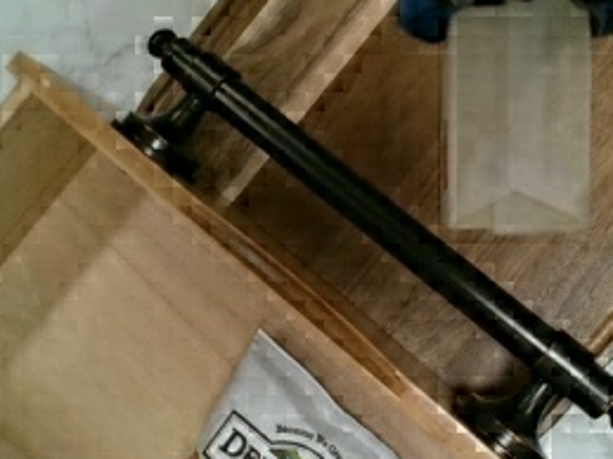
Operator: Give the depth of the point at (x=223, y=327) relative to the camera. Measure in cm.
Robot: 43
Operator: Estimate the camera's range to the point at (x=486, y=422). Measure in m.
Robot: 0.33
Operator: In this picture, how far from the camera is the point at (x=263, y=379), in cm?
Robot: 40
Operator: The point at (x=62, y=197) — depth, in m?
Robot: 0.46
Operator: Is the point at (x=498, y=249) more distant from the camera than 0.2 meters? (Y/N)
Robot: Y.
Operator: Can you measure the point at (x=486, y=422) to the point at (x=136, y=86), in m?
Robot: 0.31
